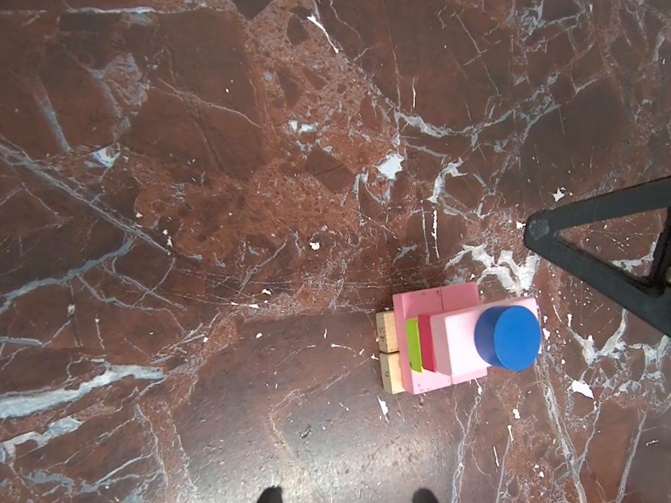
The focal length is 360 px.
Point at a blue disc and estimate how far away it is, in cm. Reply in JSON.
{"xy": [509, 339], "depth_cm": 18.0}
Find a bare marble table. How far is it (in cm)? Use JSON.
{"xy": [61, 318], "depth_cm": 19.3}
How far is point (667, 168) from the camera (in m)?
0.361
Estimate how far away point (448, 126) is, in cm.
27.5
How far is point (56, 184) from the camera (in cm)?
19.2
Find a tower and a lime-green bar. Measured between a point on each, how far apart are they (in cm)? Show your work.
Tower: pixel (454, 336), depth ≈ 18.8 cm
Lime-green bar: pixel (413, 347), depth ≈ 22.1 cm
Offset across the image ≈ 1.8 cm
Depth offset = 22.1 − 18.8 = 3.3 cm
Distance = √(offset across the image² + depth offset²) = √(1.8² + 3.3²) = 3.8 cm
